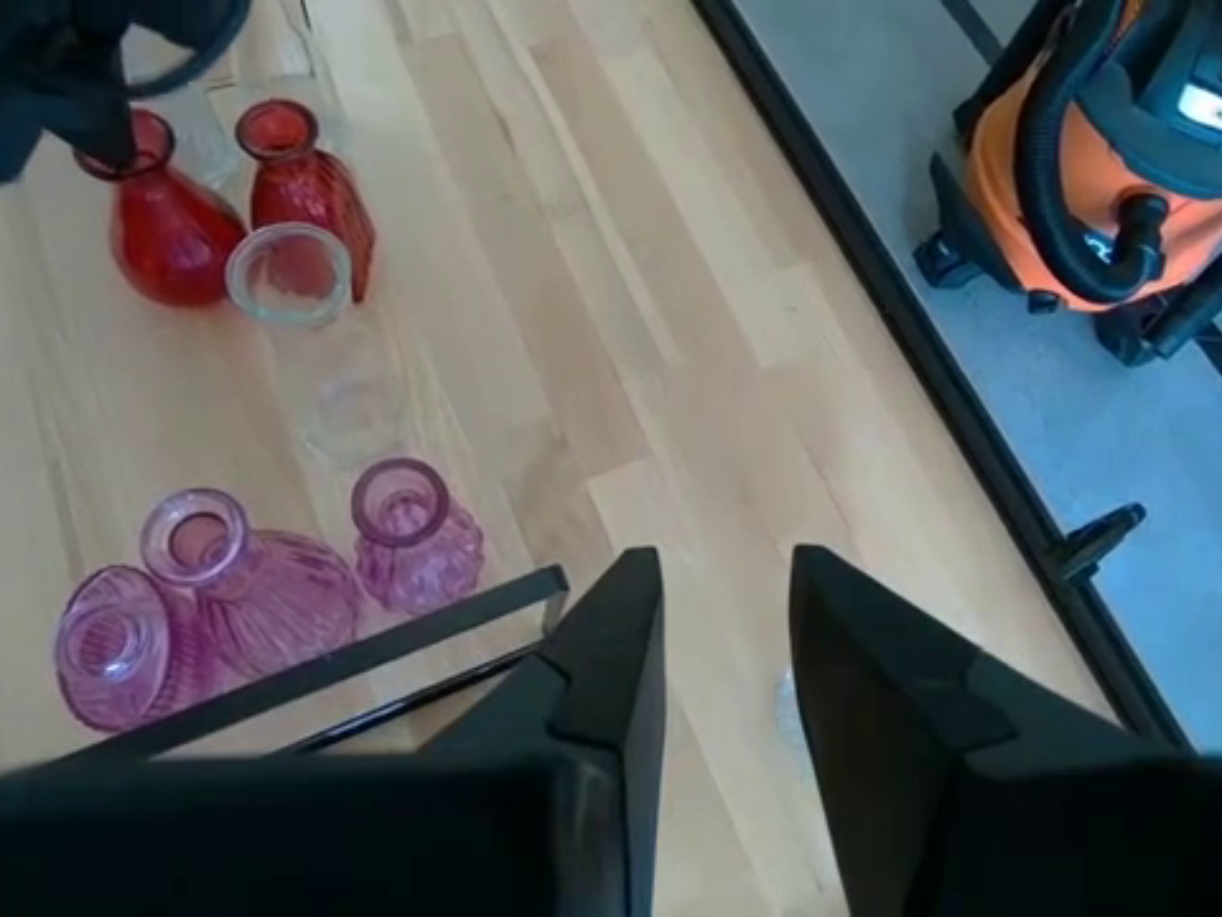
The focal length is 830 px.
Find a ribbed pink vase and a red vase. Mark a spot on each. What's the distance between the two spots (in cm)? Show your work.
Ribbed pink vase: at (271, 582), depth ≈ 35.9 cm
Red vase: at (174, 225), depth ≈ 40.6 cm
Gap in the image plane ≈ 18.3 cm
Depth gap = 40.6 − 35.9 = 4.7 cm
Total distance = √(gap in the image plane² + depth gap²) = √(18.3² + 4.7²) = 18.9 cm
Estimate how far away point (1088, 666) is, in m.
0.50
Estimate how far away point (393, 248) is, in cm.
54.5
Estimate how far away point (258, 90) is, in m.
0.53
